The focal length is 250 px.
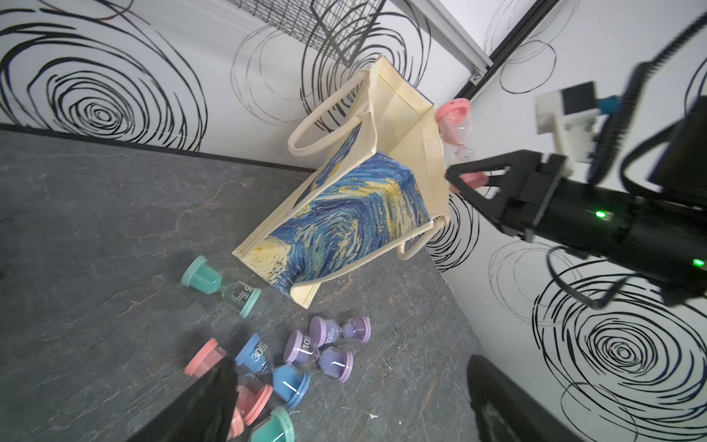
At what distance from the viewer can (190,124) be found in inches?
19.24

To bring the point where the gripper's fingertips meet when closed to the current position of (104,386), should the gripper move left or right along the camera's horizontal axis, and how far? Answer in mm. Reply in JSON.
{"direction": "left", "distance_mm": 262}

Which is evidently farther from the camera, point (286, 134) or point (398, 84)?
point (286, 134)

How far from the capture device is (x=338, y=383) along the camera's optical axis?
398 mm

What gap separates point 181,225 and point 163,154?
15.2 cm

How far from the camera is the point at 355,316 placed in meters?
0.487

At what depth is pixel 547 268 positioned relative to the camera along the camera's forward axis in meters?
0.603

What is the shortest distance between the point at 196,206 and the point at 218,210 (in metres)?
0.035

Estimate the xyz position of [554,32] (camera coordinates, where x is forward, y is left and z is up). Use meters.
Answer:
(0.582, -0.479, 0.423)

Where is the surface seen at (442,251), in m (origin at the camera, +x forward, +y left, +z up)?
(0.806, -0.296, -0.085)

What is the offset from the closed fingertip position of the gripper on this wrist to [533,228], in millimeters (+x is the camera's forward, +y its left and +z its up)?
(123, -161, 47)

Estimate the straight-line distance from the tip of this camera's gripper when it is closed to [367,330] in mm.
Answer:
366

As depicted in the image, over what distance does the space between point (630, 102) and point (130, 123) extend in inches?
26.01

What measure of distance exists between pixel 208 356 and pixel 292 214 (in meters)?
0.189

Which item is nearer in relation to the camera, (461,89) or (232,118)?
(232,118)

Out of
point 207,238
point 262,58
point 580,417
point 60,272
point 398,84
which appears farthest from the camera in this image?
point 580,417

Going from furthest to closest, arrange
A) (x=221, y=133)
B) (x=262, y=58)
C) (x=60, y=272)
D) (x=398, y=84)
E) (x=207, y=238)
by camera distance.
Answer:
1. (x=221, y=133)
2. (x=398, y=84)
3. (x=262, y=58)
4. (x=207, y=238)
5. (x=60, y=272)

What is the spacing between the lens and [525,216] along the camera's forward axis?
8.61 inches

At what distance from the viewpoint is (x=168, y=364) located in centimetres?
29.9

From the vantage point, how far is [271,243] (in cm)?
41.2

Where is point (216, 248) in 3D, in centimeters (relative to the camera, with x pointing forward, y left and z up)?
(41.2, 22.4, -4.0)

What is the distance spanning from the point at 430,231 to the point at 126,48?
0.522 m

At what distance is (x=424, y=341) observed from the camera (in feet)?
1.812

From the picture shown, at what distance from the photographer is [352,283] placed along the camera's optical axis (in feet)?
1.747

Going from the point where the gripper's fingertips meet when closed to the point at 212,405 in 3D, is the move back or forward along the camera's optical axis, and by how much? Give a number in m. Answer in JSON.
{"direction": "back", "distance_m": 0.018}

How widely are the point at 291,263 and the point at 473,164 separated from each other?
1.044 ft
